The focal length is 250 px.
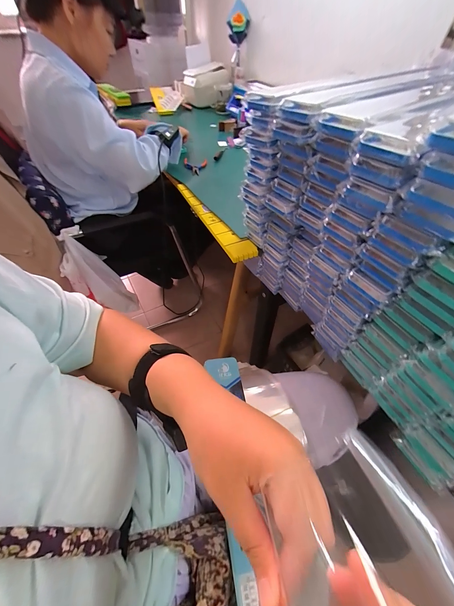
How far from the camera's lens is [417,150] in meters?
0.21

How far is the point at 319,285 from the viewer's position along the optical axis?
1.324 ft

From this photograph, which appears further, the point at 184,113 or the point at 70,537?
the point at 184,113

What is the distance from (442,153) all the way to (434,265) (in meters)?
0.10

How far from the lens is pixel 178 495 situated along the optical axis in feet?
1.02

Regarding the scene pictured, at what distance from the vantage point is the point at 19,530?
5.57 inches

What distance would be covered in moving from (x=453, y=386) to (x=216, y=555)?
1.030 ft

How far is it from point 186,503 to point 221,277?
1271mm

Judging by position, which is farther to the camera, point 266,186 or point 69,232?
point 69,232

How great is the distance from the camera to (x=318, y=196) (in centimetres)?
35.0

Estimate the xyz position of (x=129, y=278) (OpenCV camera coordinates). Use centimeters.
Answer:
(-56.4, -14.5, 141.9)

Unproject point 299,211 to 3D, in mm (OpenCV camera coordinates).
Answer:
(111, -142, 378)

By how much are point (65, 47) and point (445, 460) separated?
142.1 centimetres

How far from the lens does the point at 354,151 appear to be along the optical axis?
25.3 centimetres

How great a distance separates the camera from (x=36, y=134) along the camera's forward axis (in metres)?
0.75

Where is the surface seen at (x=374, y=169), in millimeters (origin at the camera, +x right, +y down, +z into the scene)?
(148, -135, 248)

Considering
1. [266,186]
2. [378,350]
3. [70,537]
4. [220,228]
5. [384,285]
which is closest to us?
[70,537]

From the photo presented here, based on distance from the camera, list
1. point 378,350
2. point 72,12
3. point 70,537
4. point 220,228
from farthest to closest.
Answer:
point 72,12
point 220,228
point 378,350
point 70,537

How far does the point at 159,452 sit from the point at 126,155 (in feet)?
2.45

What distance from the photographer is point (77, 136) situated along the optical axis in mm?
685

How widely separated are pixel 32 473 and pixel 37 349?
0.07m

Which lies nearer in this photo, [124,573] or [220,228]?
[124,573]

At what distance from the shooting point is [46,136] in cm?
73.3
